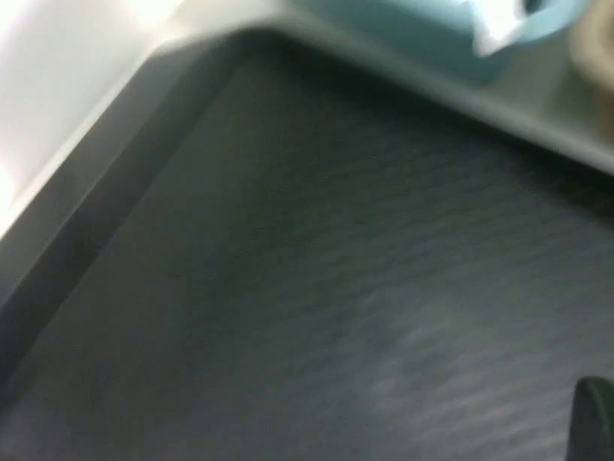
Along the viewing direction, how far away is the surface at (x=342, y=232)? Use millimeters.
422 mm
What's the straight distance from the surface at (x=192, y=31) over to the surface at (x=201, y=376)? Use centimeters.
24.8 cm
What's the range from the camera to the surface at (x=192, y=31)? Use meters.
0.500 m
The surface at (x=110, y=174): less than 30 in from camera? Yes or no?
Yes
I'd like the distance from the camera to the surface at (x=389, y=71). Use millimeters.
458 mm
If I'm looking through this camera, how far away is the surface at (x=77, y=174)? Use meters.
0.418 m
